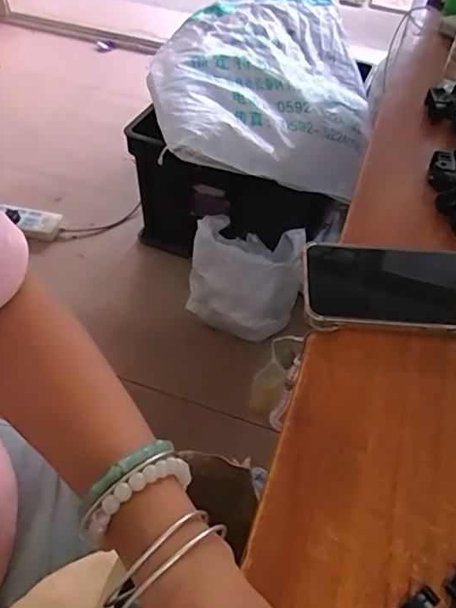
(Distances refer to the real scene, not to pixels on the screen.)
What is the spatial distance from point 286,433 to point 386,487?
0.207 ft

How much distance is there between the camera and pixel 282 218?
1.01 m

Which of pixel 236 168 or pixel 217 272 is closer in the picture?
pixel 236 168

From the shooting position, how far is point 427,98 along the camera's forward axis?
54.5cm

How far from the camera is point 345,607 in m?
0.25

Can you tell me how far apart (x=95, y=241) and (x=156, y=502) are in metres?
1.10

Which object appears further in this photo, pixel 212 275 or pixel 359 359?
pixel 212 275

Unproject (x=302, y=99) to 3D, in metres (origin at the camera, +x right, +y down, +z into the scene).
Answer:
(0.125, -0.344, 0.830)

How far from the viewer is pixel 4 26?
199.4 centimetres

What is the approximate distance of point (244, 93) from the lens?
81.2 centimetres

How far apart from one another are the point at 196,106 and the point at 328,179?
9.78 inches

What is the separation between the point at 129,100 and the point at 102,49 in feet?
1.61

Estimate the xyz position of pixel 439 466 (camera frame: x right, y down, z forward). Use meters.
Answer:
(0.124, 0.095, 0.300)

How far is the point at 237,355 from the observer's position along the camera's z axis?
1.09m

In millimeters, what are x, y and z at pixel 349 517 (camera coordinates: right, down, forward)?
(65, 114, 279)

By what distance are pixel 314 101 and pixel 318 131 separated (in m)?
0.06

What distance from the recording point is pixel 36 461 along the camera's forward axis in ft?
1.32

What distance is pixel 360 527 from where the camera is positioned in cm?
27.6

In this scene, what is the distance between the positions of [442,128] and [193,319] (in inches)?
28.64

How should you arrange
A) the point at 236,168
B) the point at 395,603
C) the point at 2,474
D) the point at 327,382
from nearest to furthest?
1. the point at 395,603
2. the point at 327,382
3. the point at 2,474
4. the point at 236,168

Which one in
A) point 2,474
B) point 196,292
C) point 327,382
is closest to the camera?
point 327,382

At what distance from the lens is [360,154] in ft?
2.85

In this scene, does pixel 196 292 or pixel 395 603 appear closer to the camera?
pixel 395 603
